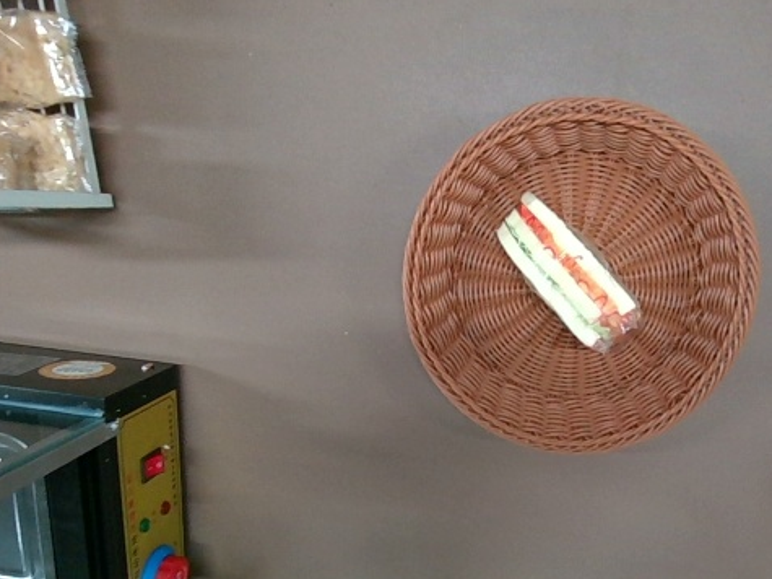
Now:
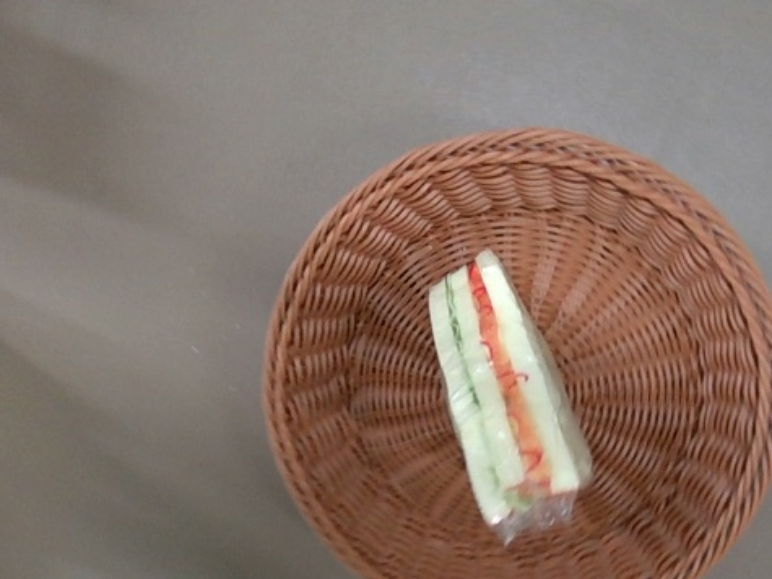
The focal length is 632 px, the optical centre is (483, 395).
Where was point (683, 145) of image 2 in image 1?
[630, 80]
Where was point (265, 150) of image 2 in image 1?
[356, 181]
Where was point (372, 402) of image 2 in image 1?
[479, 324]
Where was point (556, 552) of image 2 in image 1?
[635, 384]
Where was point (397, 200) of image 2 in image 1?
[460, 180]
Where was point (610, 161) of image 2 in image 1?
[587, 108]
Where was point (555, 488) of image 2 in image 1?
[622, 312]
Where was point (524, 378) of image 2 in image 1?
[579, 258]
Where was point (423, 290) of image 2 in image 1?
[491, 235]
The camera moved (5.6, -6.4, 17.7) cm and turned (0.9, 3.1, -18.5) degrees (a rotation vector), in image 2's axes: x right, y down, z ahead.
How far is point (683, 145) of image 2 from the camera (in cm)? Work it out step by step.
Same point in image 1: (630, 80)
Lens distortion: small
Without the rotation = (630, 80) rotated by (-0.9, -3.1, 18.5) degrees = (682, 153)
Disparity in y = 153 − 145 = 8 px, too small to triangulate
Estimated depth ≈ 35.9 cm
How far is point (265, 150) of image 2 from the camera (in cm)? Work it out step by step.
Same point in image 1: (356, 181)
Lens distortion: small
Without the rotation = (356, 181) rotated by (-0.9, -3.1, 18.5) degrees = (395, 155)
Disparity in x = 395 − 265 = 130 px
Pixels from centre = 395 − 483 = -88 px
Depth = (focal length × move right − pixels from centre × move ahead) ÷ disparity = (632 × 5.6 − (-88) × 17.7) ÷ 130 = (3539.2 − (-1557.6)) ÷ 130 = 5096.8 ÷ 130 = 39.2 cm
